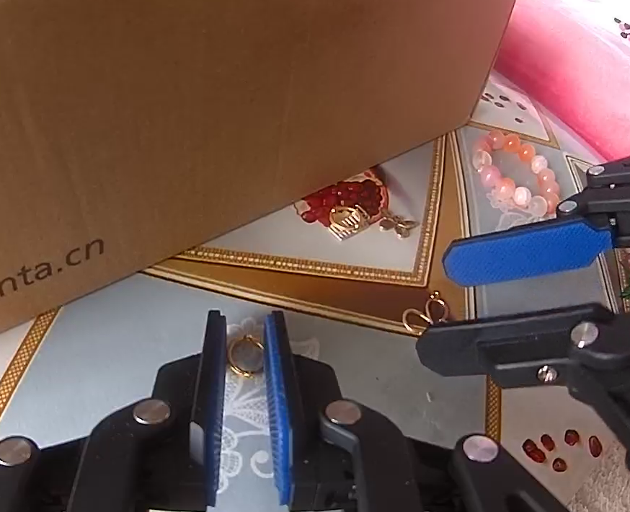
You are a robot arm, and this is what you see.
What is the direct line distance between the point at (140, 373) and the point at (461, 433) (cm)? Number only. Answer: 9.9
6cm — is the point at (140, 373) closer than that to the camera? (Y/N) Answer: N
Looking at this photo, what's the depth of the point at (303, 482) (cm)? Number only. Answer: 7.1
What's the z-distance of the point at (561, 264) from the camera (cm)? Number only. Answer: 13.4
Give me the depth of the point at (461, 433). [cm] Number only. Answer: 12.6
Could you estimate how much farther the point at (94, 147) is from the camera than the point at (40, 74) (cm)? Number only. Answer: 2.3
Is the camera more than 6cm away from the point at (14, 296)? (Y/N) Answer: Y
